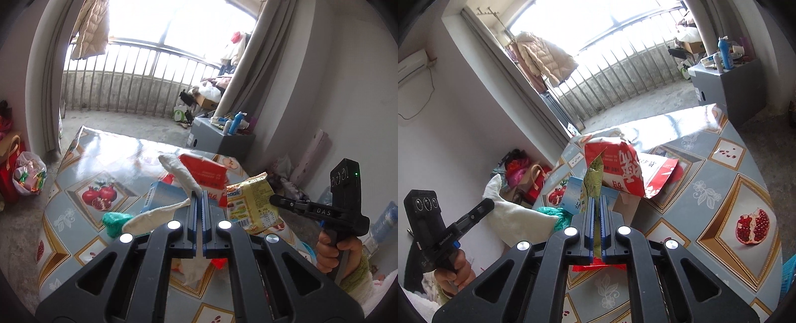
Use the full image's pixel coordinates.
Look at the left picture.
<question>How far off is the counter at (74, 179) from whoever took this picture (centimeters)?</question>
<answer>By my estimate, the counter at (74, 179) is 28.1 cm from the camera.</answer>
<question>I want to know how far the spot at (299, 56) is from the camera. Give it in centimeters.</question>
<answer>The spot at (299, 56) is at a depth of 102.9 cm.</answer>
<question>Say how much deeper the balcony railing at (139, 82) sits than the red bag at (206, 171). Give it in centimeters.</question>
<answer>Subtracting the depth of the red bag at (206, 171) from that of the balcony railing at (139, 82) gives 160.8 cm.</answer>
